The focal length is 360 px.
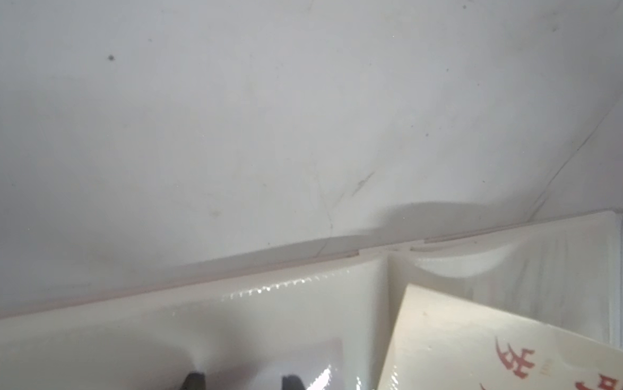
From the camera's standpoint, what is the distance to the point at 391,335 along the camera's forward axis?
13.6cm

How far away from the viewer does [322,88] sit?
0.126 m

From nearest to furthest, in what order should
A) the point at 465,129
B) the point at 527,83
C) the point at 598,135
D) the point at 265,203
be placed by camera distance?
the point at 265,203 → the point at 465,129 → the point at 527,83 → the point at 598,135

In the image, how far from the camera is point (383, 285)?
0.133 metres

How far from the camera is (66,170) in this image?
0.082 m

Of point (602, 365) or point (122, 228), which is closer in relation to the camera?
point (122, 228)

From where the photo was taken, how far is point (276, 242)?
117 millimetres

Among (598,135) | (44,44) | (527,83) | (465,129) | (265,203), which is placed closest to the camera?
(44,44)

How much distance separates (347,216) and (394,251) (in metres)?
0.023

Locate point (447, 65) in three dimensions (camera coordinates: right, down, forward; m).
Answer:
(0.055, -0.051, 0.163)

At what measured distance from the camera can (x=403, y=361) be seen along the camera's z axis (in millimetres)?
127

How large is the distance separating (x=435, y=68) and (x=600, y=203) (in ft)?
0.533

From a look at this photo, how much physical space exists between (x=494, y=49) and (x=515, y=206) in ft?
0.233

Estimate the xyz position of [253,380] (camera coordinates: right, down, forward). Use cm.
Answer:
(-1.8, 5.2, 10.4)

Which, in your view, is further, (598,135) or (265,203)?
(598,135)

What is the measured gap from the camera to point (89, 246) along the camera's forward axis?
3.36 inches

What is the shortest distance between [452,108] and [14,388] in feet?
0.571

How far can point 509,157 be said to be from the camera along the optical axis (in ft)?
0.625

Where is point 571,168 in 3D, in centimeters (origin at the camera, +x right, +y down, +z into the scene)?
(14.3, -1.4, 22.8)

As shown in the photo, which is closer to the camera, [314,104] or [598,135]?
[314,104]

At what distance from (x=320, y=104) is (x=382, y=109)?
2.8cm

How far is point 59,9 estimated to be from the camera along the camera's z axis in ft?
0.263
